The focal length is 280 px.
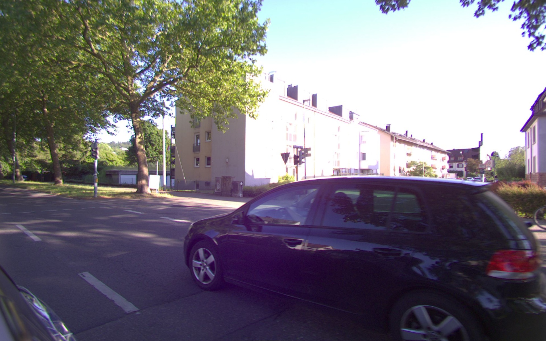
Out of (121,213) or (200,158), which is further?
(200,158)

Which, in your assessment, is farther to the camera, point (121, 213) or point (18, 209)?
point (18, 209)

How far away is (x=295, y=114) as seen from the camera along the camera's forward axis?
112 feet

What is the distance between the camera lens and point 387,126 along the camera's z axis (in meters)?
68.8

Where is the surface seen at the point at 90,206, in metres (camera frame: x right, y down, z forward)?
(-7.76, 1.56, 12.34)

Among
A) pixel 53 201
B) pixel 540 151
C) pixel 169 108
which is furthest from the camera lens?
pixel 540 151

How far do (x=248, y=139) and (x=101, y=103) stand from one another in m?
12.1

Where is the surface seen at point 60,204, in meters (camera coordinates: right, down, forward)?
(-9.35, 1.51, 12.73)

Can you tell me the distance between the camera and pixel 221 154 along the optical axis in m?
27.6

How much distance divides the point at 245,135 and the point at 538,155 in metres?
28.2

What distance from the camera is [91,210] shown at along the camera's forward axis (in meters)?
10.7

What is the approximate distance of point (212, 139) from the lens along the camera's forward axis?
28.4 meters

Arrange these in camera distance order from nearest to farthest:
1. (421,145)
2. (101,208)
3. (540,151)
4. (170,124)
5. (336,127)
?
(101,208)
(540,151)
(170,124)
(336,127)
(421,145)

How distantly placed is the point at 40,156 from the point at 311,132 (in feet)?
151

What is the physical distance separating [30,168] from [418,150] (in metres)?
93.1

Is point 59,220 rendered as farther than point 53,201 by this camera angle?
No

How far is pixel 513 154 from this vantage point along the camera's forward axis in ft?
208

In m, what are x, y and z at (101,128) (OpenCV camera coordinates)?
(-16.44, -3.92, 27.91)

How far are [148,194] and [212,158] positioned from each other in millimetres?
11855

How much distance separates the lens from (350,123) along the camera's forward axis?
4565cm

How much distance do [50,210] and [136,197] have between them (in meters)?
5.63

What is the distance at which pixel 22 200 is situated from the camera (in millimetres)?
14678

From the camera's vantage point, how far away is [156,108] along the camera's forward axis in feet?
78.5
